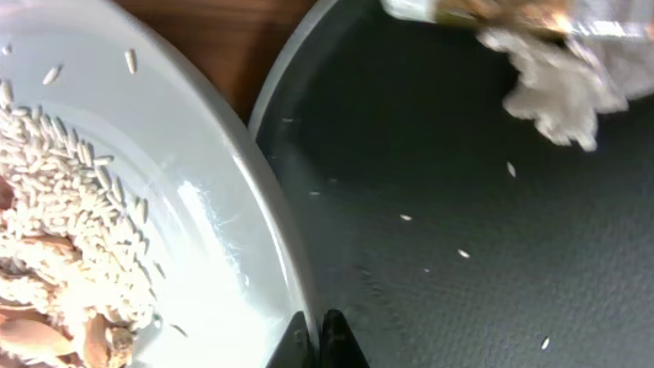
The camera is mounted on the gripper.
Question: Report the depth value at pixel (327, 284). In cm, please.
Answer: About 25.6 cm

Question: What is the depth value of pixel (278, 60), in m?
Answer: About 0.221 m

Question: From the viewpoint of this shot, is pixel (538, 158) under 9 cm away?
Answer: No

